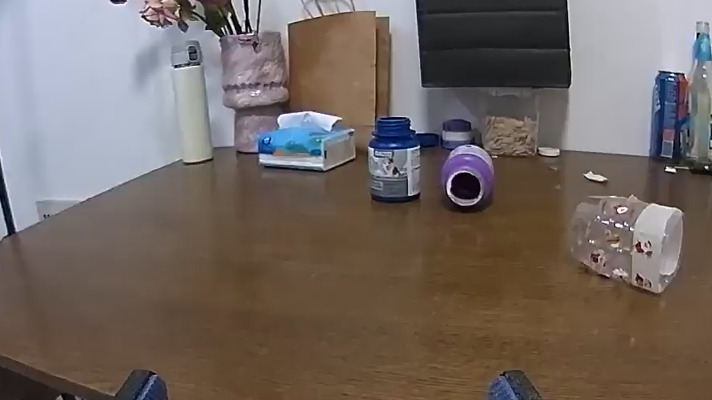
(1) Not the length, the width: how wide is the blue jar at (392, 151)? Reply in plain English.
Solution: Measured across, the blue jar at (392, 151) comes to 2.4 inches.
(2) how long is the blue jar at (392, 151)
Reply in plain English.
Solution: The estimated length of the blue jar at (392, 151) is 4.0 inches.
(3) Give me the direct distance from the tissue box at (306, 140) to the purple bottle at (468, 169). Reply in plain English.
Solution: Measured in 3D, the distance from the tissue box at (306, 140) to the purple bottle at (468, 169) is 12.3 inches.
